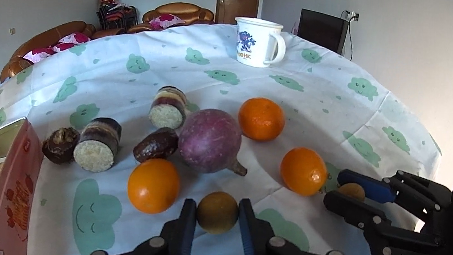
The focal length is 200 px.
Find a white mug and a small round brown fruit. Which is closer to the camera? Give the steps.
White mug: at (258, 42), depth ≈ 32.6 cm
Small round brown fruit: at (216, 216), depth ≈ 10.8 cm
Depths: 10.8 < 32.6
Closer: small round brown fruit
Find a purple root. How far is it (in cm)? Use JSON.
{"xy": [209, 140], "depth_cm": 12.9}
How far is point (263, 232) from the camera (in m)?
0.086
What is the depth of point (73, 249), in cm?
10.0
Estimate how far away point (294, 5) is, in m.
1.992
